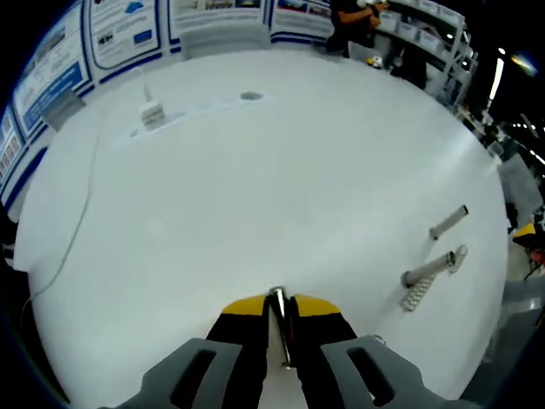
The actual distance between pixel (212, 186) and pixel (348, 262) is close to six inches.
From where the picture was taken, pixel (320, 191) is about seven inches away.
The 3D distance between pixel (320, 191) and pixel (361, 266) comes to three inches.
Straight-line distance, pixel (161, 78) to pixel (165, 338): twenty-five inches.
